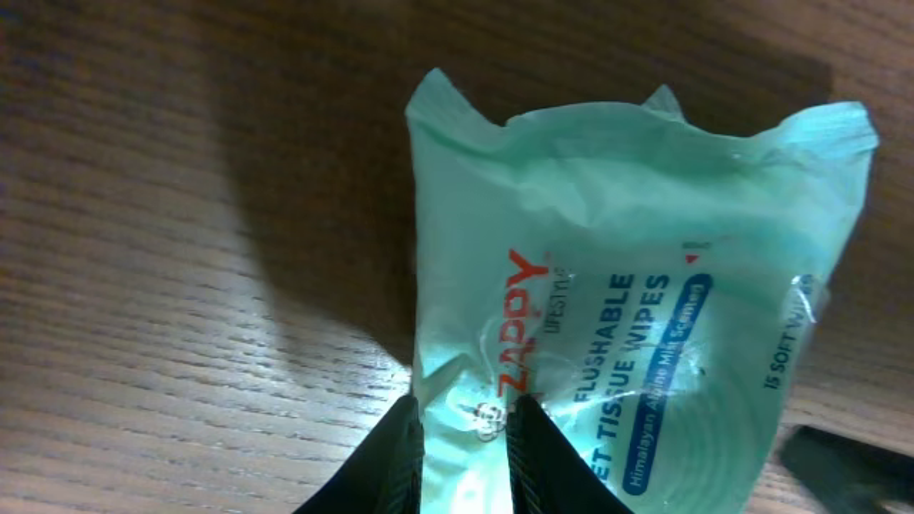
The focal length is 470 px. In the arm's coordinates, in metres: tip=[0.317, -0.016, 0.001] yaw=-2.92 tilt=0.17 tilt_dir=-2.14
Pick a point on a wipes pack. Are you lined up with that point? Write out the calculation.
Wipes pack: pixel (633, 236)
Where the gripper would land: (455, 421)
Offset right in the picture ≈ 0.032 m
Offset up in the picture ≈ 0.040 m
Picture right, in the arm's axes = (cos(yaw), sin(yaw)) = (cos(-2.92), sin(-2.92)) = (-0.976, -0.220)
Picture up, in the arm's axes = (-sin(yaw), cos(yaw)) = (0.220, -0.976)
Move = offset right × picture right + offset up × picture up = 0.032 × (-0.976, -0.220) + 0.040 × (0.220, -0.976) = (-0.022, -0.046) m
Goal = tip + move = (0.317, -0.016) + (-0.022, -0.046) = (0.295, -0.062) m
Distance to move = √((-0.022)² + (-0.046)²) = 0.051 m
Lined up (within 0.02 m)? 0.051 ≥ 0.02, so no
